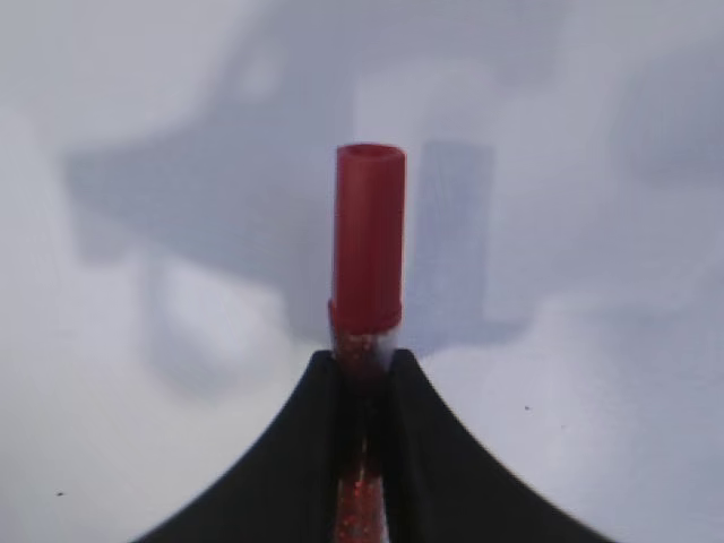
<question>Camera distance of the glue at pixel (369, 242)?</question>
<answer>It's roughly 9.7 cm from the lens.</answer>
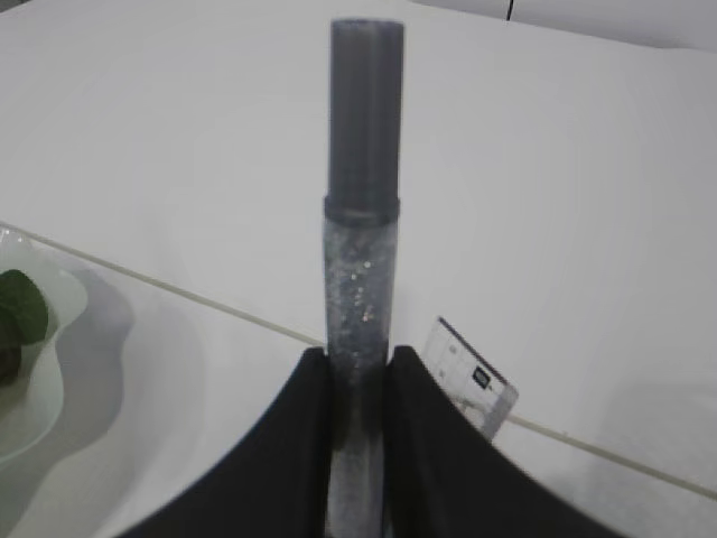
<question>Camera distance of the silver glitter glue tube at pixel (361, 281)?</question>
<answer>It's roughly 9.9 cm from the lens.</answer>
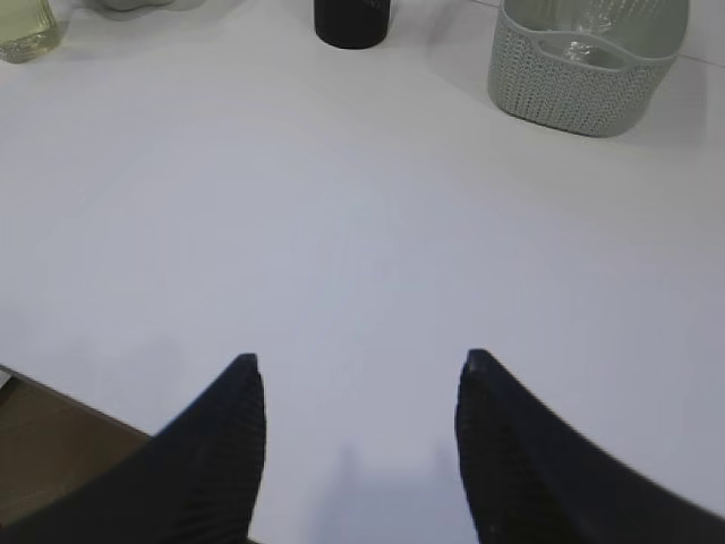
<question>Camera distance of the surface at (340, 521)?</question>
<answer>It's roughly 31.0 cm from the lens.</answer>
